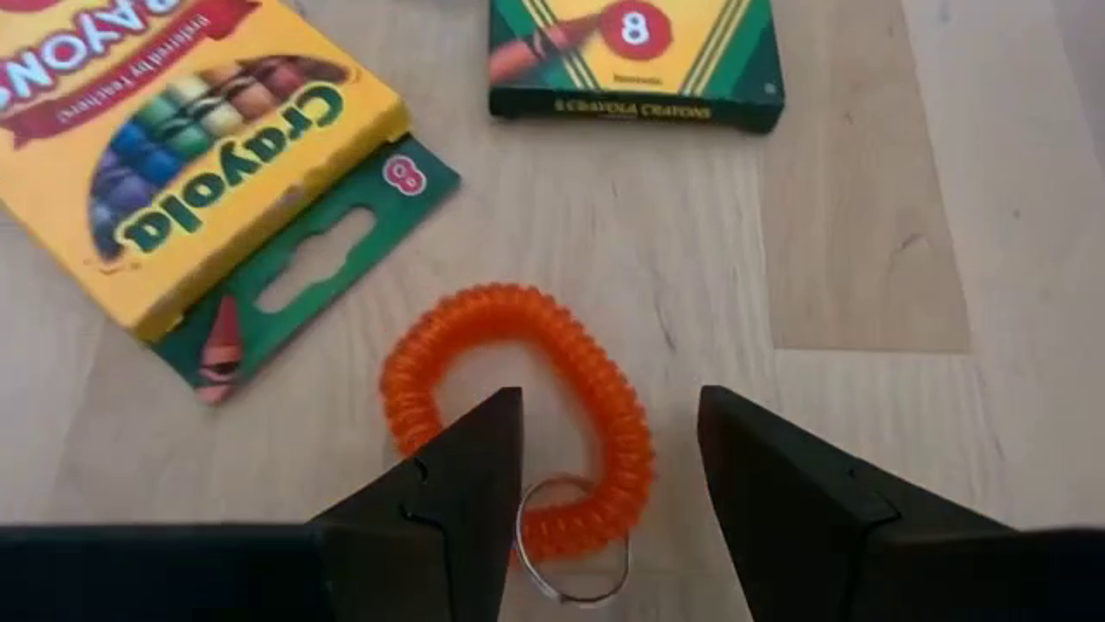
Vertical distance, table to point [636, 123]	0.000 m
